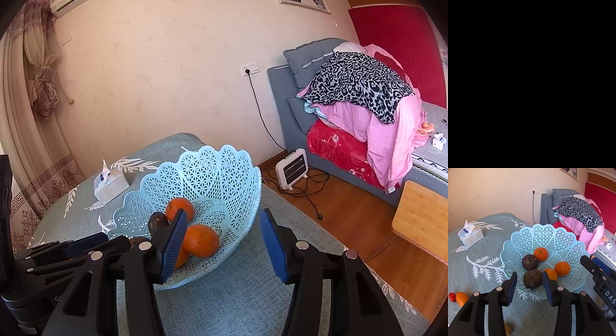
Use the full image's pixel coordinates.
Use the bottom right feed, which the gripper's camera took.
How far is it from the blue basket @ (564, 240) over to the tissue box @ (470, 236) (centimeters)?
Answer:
Best guess: 33.7 centimeters.
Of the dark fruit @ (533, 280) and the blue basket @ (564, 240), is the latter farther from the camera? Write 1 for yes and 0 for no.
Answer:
1
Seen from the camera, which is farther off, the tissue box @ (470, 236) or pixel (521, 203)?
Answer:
I think pixel (521, 203).
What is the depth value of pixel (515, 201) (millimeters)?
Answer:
It's roughly 1025 millimeters from the lens.
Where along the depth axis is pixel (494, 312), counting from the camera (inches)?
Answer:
It's 1.7 inches away.
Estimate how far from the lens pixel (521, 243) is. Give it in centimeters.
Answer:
I'd say 23.5 centimeters.
